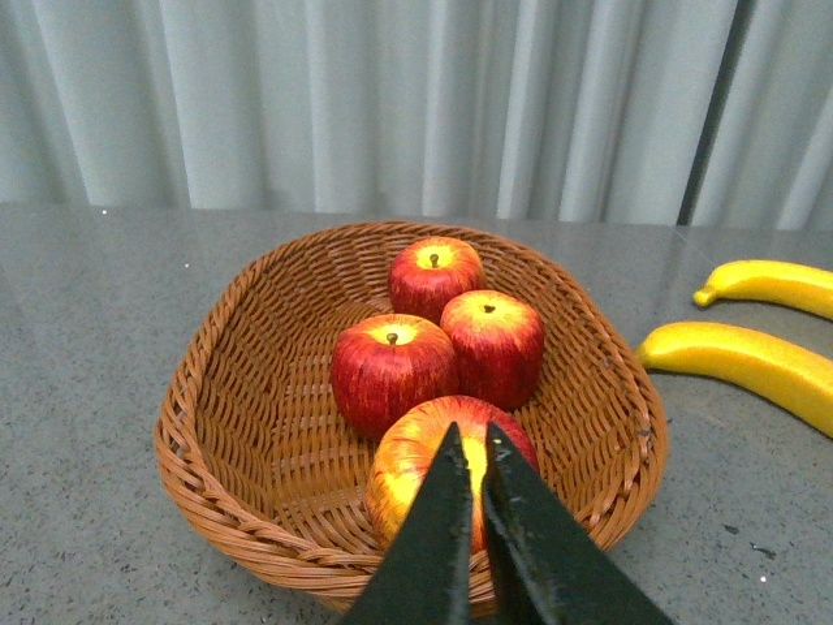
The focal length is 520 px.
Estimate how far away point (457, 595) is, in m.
0.061
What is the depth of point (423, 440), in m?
0.204
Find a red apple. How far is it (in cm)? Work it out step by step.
Position in the image: (395, 361)
Edge pixels: (336, 401), (444, 333)
Size in pixels = √((444 - 336)² + (401 - 333)²) = 128 px
Physical size ≈ 6.9 cm
Depth = focal length × physical size / size in pixels = 520 × 6.9 / 128 = 28.0 cm
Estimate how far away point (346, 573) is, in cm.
16.8
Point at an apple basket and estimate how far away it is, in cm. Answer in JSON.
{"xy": [264, 469], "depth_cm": 27.3}
